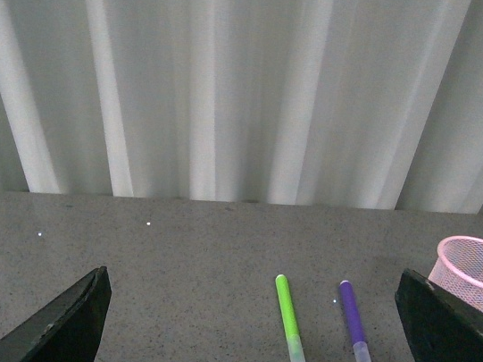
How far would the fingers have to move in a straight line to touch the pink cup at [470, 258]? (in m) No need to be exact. 0.44
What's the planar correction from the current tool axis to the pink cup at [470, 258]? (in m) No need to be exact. 0.30 to the right; 0.20 down
